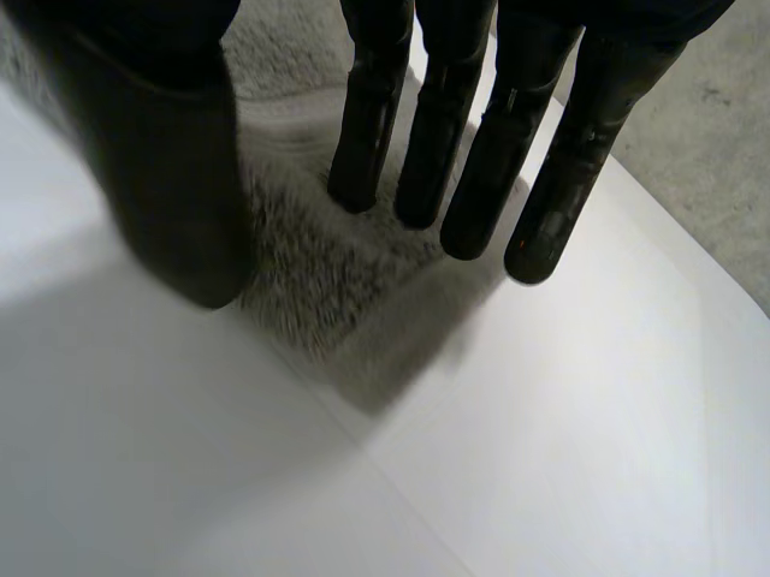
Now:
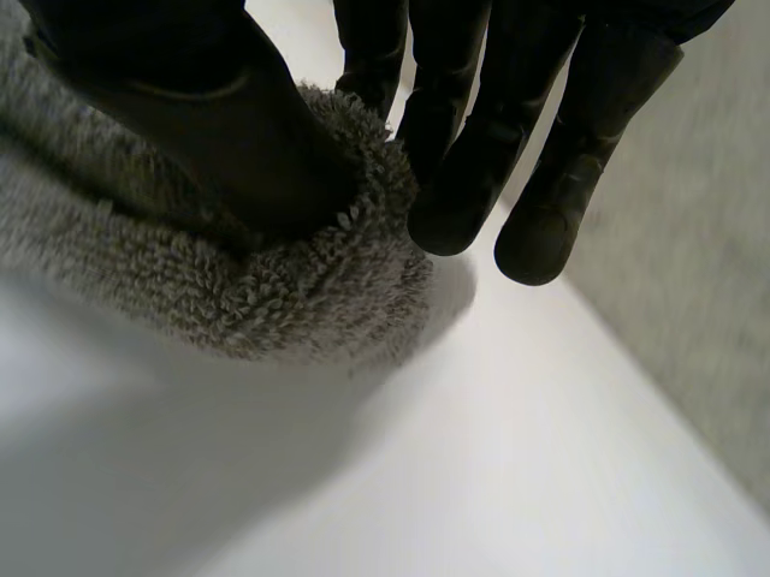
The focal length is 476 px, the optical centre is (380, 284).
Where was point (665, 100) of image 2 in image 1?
out of view
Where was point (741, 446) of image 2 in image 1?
[706, 210]
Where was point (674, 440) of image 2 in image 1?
[636, 203]
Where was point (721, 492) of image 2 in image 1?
[682, 247]
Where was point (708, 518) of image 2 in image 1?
[663, 256]
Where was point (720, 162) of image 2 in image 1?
out of view
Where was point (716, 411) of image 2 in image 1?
[681, 180]
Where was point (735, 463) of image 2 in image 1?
[700, 229]
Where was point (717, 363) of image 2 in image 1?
[681, 128]
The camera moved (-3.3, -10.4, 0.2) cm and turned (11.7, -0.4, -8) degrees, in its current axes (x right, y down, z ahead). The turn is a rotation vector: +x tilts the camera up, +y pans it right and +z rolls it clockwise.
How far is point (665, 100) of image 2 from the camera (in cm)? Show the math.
In image 1: out of view, so can't triangulate
Depth ≈ 51.7 cm
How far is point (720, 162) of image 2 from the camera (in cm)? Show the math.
In image 1: out of view, so can't triangulate
Depth ≈ 49.8 cm
